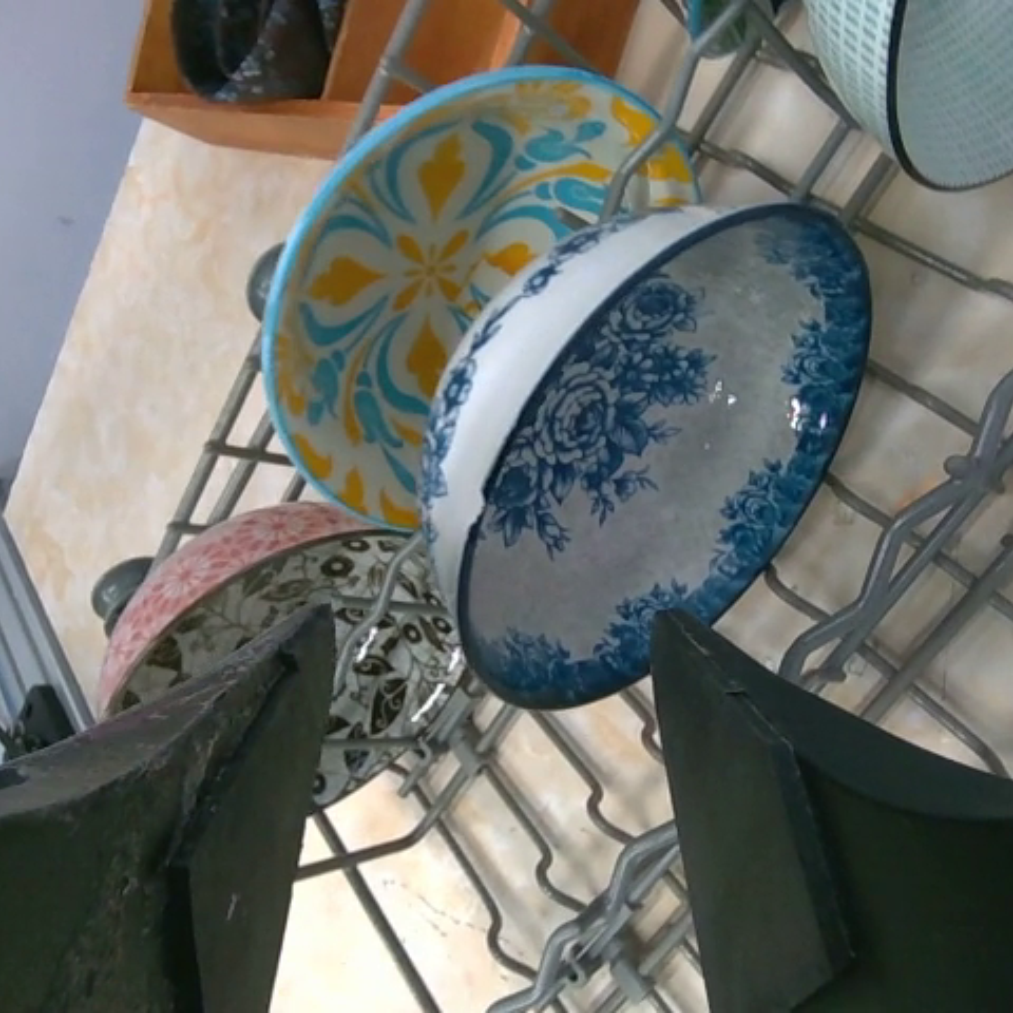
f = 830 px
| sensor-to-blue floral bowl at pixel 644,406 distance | 220 millimeters |
